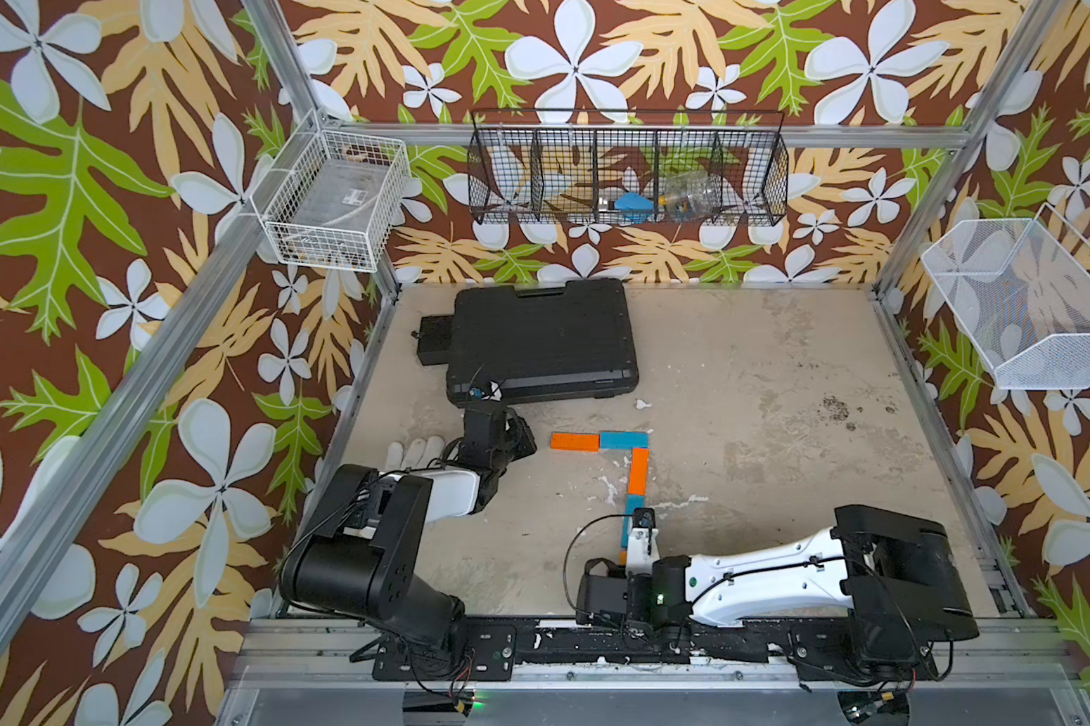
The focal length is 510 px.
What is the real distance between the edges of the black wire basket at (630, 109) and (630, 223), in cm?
21.4
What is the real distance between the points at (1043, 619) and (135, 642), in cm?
124.0
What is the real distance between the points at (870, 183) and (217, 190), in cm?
114.5
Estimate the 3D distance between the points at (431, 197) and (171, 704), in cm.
88.7
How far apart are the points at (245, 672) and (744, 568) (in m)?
0.74
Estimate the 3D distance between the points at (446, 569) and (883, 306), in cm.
111.5
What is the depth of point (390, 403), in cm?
103.0
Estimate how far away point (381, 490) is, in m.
0.52
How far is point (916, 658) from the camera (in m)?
0.75
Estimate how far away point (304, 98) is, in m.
0.89
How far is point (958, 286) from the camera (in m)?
1.02
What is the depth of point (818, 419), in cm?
101.3
